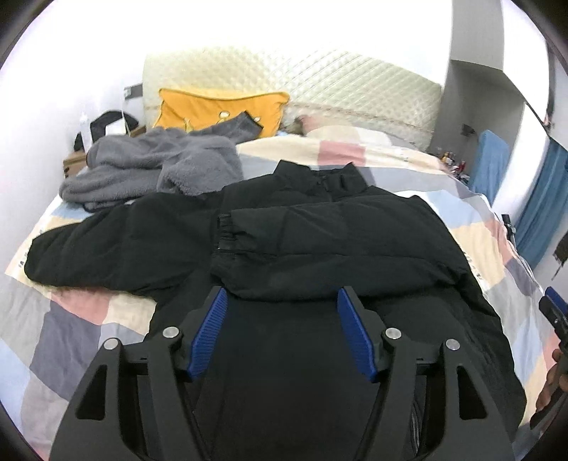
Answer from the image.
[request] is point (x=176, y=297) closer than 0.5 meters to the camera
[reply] yes
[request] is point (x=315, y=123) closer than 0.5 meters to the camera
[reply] no
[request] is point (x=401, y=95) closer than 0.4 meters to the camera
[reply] no
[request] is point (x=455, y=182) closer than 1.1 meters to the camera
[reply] yes
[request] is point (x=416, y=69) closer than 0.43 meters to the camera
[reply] no
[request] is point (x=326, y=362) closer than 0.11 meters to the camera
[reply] no
